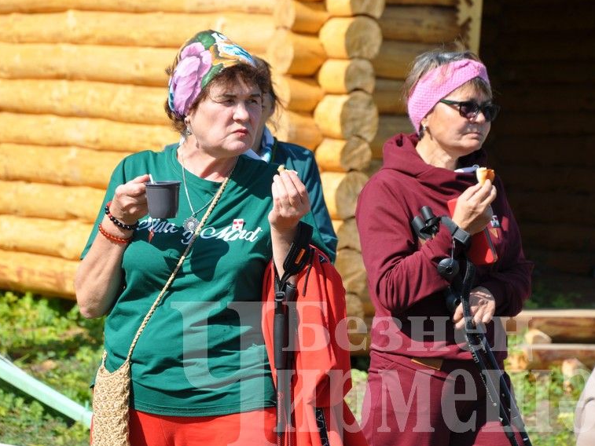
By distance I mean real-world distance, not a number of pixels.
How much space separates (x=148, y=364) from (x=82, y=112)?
446 inches

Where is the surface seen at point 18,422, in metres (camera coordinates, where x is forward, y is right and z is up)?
(12.73, -1.78, -1.27)

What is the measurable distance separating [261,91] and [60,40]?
11423 millimetres

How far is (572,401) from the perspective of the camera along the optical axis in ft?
45.1

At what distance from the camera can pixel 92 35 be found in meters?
17.1

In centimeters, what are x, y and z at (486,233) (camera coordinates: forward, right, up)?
(734, 69, -4)

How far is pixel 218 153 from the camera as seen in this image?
20.8ft

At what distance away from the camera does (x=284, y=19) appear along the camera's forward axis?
13754 millimetres

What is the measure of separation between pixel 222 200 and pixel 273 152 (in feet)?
10.9

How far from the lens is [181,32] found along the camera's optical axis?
15.8 meters

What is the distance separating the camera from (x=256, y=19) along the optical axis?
581 inches

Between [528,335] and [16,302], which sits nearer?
[528,335]

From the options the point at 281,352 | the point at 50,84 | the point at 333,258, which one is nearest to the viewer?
the point at 281,352

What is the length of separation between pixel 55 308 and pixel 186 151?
12.0 metres

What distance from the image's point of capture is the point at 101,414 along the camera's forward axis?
6.34m

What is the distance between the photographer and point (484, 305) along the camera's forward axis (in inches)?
288

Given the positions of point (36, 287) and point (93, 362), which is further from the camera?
point (36, 287)

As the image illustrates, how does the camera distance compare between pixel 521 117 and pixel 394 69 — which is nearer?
pixel 394 69

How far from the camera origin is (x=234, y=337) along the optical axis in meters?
6.19

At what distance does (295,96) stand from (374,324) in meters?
6.21

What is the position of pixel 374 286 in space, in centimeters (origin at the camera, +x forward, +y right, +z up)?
(732, 28, -23)

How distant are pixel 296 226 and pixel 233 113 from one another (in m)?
0.43

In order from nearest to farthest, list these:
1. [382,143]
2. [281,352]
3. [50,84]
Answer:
[281,352] < [382,143] < [50,84]
